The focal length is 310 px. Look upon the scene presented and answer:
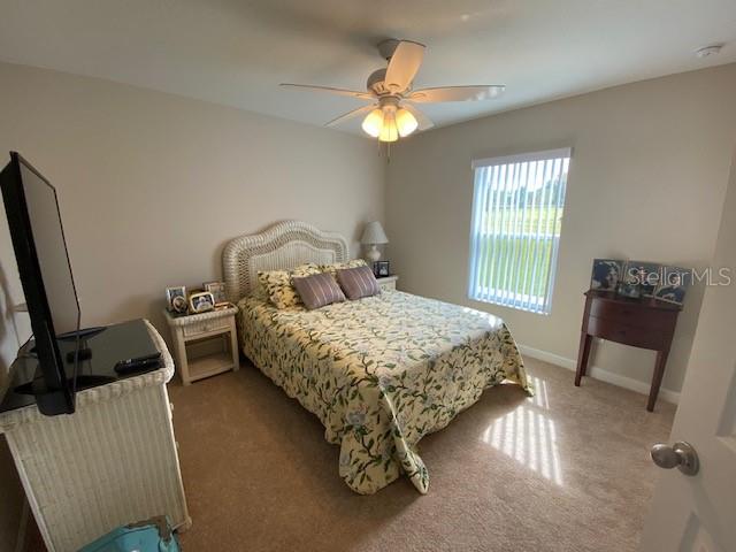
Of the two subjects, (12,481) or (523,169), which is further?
(523,169)

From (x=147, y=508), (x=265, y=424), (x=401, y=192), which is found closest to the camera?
(x=147, y=508)

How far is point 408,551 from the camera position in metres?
1.32

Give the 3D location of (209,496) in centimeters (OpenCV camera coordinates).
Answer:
(-81, 112, 158)

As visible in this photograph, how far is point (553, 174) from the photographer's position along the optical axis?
107 inches

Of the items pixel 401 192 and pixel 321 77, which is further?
pixel 401 192

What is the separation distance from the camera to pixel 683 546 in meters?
0.68

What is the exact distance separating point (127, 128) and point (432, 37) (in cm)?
229

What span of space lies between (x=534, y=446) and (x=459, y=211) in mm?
2335

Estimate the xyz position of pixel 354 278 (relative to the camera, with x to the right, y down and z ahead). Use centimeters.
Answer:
(-13, 3, 305)

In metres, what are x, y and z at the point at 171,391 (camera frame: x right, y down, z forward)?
(-1.58, 0.93, 2.50)

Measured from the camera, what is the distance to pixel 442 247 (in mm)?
3654

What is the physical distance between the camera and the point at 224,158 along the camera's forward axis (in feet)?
9.26

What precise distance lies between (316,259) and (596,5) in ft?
9.36

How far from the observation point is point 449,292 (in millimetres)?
3668

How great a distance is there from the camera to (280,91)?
2.44 meters

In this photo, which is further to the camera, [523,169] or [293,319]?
[523,169]

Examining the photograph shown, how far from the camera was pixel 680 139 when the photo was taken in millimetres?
2145

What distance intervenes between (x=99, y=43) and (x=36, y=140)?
874mm

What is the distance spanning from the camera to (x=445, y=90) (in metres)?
1.68

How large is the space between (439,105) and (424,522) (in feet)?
9.74

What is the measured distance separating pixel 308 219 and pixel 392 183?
129cm

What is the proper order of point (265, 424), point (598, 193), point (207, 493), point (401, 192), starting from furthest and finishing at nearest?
1. point (401, 192)
2. point (598, 193)
3. point (265, 424)
4. point (207, 493)
